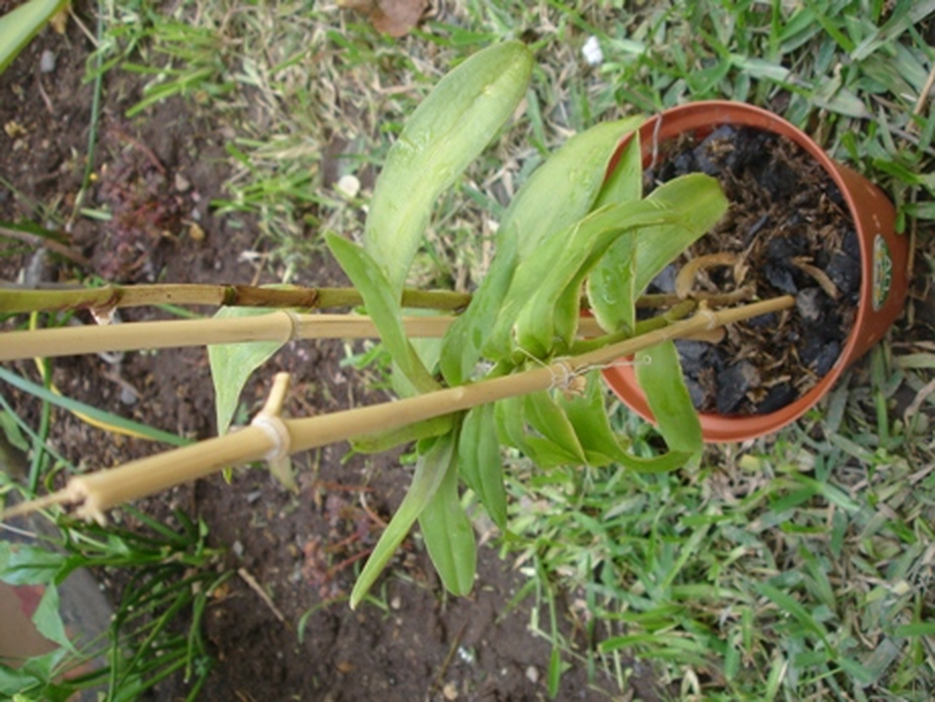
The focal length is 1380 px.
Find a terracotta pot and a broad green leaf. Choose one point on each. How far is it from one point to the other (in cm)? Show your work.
Terracotta pot: at (873, 260), depth ≈ 59.6 cm
Broad green leaf: at (528, 234), depth ≈ 56.7 cm
Difference in the image plane ≈ 15.0 cm
Depth difference = 59.6 − 56.7 = 2.9 cm
Straight-line distance = √(difference in the image plane² + depth difference²) = √(15.0² + 2.9²) = 15.3 cm
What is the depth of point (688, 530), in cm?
74.9
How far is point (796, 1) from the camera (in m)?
0.676
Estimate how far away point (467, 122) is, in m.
0.531
